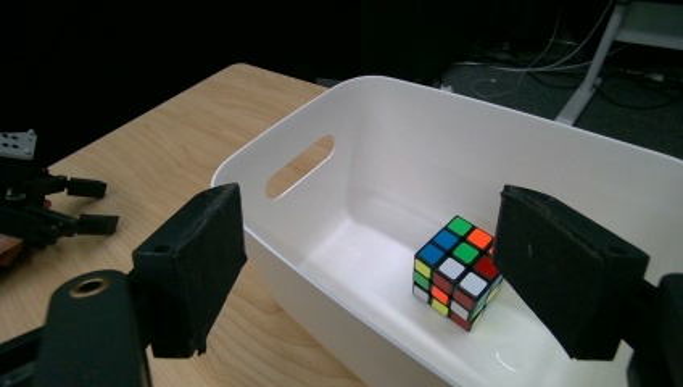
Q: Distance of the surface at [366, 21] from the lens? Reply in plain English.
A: 1.338 metres from the camera.
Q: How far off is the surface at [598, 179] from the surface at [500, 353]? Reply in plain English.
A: 0.147 metres or so.
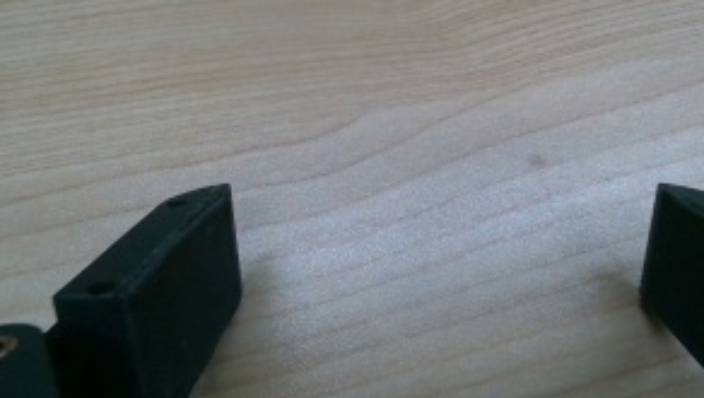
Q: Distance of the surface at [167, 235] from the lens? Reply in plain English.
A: 0.077 metres from the camera.
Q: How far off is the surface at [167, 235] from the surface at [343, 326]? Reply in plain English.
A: 0.044 metres or so.
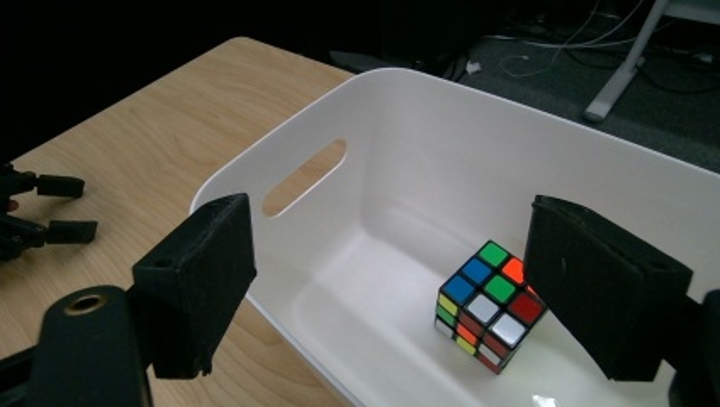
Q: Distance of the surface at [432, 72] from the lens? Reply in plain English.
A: 1.666 metres from the camera.
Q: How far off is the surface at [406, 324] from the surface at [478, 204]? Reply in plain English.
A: 0.110 metres or so.
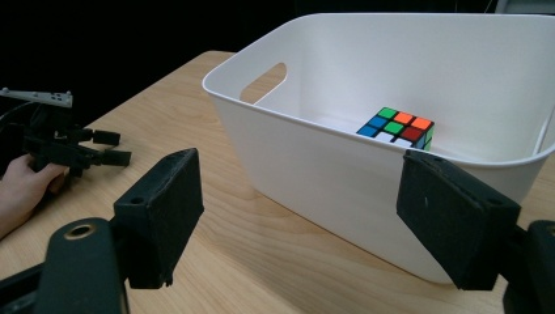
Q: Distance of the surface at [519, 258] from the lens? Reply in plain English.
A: 0.063 metres from the camera.
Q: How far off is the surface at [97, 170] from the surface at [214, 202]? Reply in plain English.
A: 0.249 metres or so.
